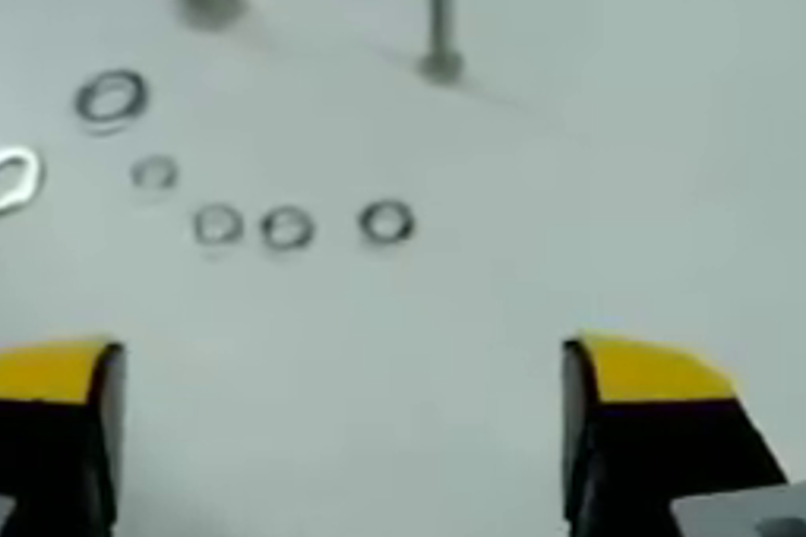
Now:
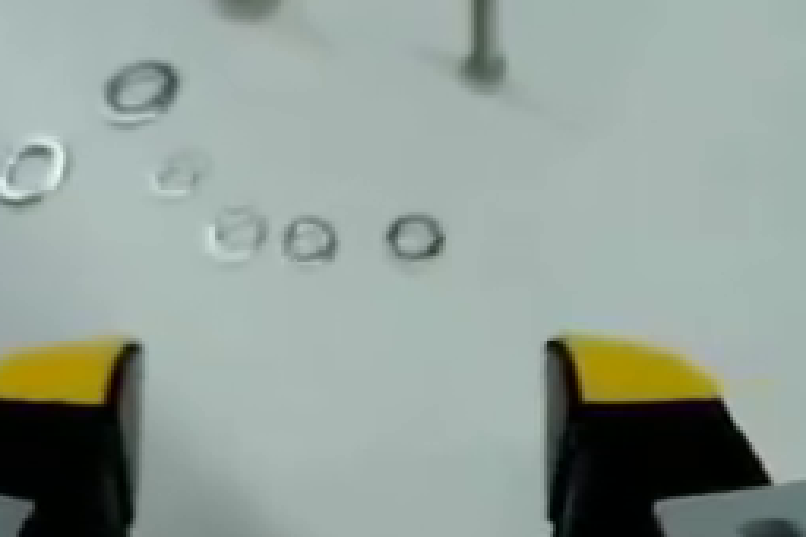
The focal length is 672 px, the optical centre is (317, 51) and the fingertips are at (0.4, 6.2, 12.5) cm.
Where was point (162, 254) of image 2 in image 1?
[141, 253]
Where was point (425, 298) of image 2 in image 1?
[399, 283]
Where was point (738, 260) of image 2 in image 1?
[697, 237]
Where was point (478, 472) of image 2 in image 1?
[460, 460]
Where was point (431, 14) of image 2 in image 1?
[390, 14]
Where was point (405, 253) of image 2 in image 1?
[379, 237]
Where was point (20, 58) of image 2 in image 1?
out of view
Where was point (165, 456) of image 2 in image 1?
[148, 452]
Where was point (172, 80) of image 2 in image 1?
[141, 88]
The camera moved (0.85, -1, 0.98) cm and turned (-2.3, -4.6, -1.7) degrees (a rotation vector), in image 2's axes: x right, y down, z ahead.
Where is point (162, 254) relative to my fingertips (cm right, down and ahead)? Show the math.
In image 1: (141, 253)
Lens distortion: small
With the camera's turn undone = (141, 253) rotated by (2.3, 4.6, 1.7) degrees = (194, 216)
Parallax in y = 216 − 254 = -38 px
Pixels from centre = 216 − 51 = 165 px
Depth = (focal length × move down − pixels from centre × move ahead) ÷ parallax = (672 × (-1) − 165 × 0.98) ÷ (-38) = (-672 − 161.7) ÷ (-38) = -833.7 ÷ (-38) = 21.9 cm
Right of the camera ≈ -5.3 cm
Down from the camera ≈ 7.0 cm
Offset = (right, down, depth) − fingertips = (-5.3, 7.0, 21.9) − (0.4, 6.2, 12.5) = (-5.7, 0.8, 9.4) cm
Between the fingers? no
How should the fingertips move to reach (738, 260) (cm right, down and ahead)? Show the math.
In image 1: (697, 237)
Lens distortion: too large to triangulate
Depth by eye ≈ 17.9 cm
Right of the camera ≈ 13.6 cm
Down from the camera ≈ 6.8 cm
Offset = (right, down, depth) − fingertips = (13.6, 6.8, 17.9) − (0.4, 6.2, 12.5) = (13.2, 0.6, 5.4) cm
Between the fingers? no
